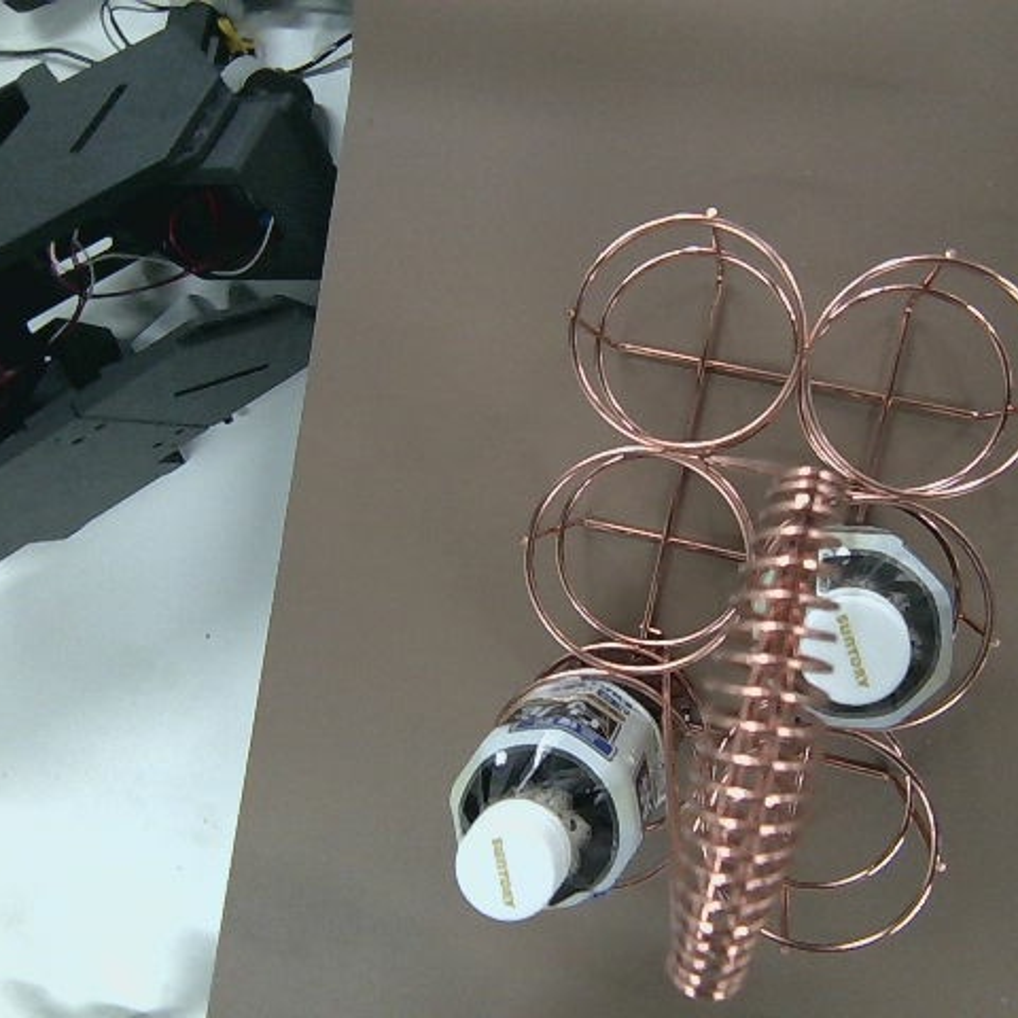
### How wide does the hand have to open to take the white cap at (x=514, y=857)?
Approximately 3.0 cm

